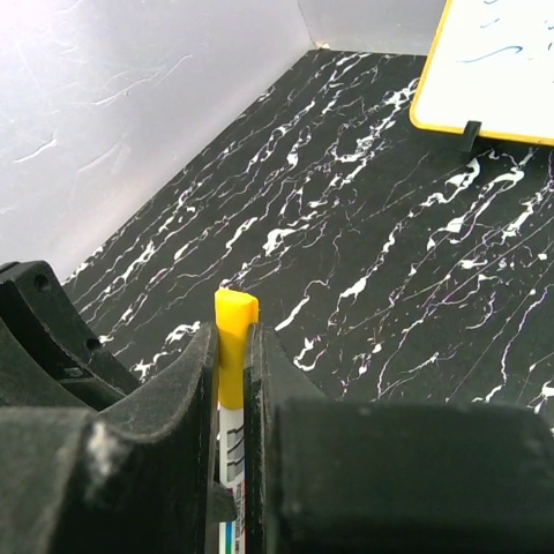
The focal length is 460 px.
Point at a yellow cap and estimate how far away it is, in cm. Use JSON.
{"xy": [236, 308], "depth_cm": 14.1}
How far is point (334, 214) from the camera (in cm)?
49.7
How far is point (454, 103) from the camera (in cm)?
45.7
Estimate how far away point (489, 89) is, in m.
0.44
